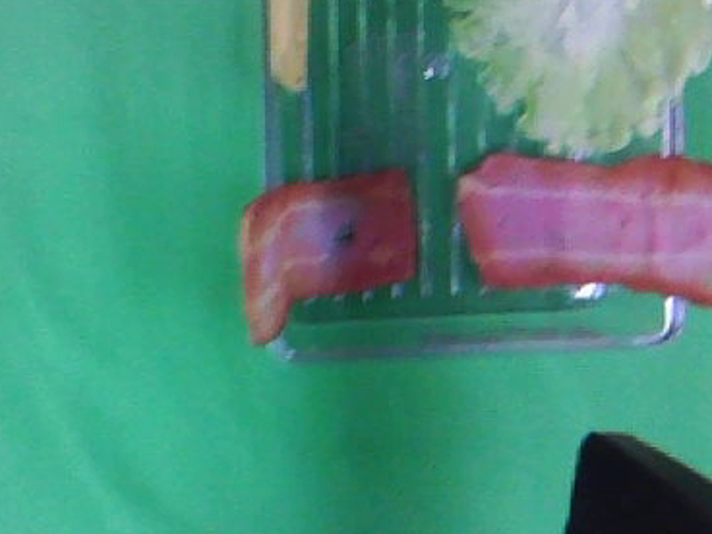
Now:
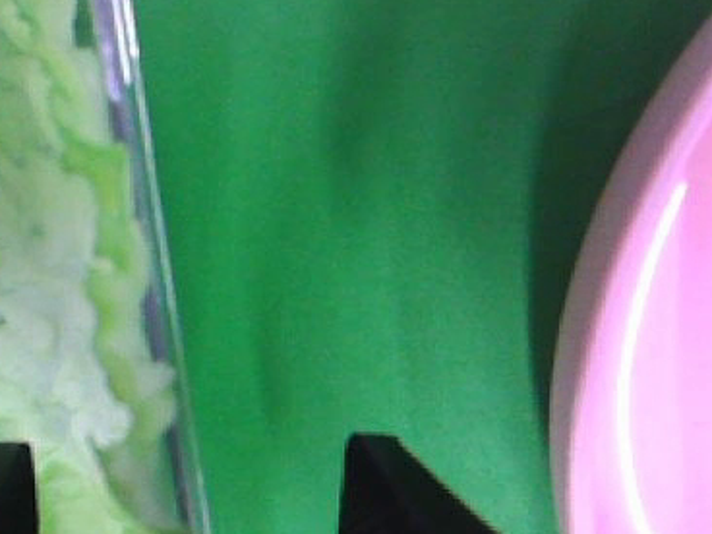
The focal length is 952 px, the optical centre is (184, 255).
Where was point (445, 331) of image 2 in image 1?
out of view
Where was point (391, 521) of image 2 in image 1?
on the gripper
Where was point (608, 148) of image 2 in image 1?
out of view
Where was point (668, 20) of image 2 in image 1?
out of view
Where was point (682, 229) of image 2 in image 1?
out of view
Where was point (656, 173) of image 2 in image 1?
out of view
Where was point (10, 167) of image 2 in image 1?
out of view
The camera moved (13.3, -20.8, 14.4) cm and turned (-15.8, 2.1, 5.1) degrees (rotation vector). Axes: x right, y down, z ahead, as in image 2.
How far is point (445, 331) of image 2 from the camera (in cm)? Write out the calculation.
Match in image 1: out of view, so can't triangulate
Estimated depth ≈ 16.9 cm
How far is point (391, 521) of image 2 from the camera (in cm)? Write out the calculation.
Match in image 1: it moves with the camera, so can't triangulate
Estimated depth ≈ 9.6 cm
